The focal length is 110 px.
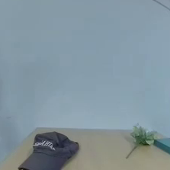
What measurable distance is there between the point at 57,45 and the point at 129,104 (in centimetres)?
81.3

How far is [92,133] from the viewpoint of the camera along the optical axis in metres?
0.838

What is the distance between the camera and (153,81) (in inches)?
42.81

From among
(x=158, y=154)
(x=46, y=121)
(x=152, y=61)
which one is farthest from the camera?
(x=152, y=61)

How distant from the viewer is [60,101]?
3.367 ft

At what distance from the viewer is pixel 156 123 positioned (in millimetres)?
1039

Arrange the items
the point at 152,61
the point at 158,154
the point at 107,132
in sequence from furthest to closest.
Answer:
1. the point at 152,61
2. the point at 107,132
3. the point at 158,154

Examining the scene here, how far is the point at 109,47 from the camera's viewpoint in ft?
3.604

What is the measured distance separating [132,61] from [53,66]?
695mm

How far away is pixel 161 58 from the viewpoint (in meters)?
1.123

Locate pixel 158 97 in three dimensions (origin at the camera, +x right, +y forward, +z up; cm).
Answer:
(75.3, 107.0, -10.0)

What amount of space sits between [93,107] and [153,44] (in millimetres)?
913

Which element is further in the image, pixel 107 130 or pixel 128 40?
pixel 128 40

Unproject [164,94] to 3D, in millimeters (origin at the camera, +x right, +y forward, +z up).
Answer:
(839, 1078, -53)

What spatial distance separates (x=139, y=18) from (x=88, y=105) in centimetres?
103.4

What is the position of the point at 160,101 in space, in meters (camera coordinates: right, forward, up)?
(0.789, 1.067, -0.142)

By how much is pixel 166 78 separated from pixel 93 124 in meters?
0.936

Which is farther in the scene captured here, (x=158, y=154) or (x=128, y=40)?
(x=128, y=40)

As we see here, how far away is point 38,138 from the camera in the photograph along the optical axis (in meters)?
0.462

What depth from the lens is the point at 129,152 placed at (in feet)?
1.618

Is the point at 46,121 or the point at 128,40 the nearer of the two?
the point at 46,121

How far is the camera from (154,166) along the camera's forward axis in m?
0.330

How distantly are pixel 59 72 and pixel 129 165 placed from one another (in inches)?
34.57
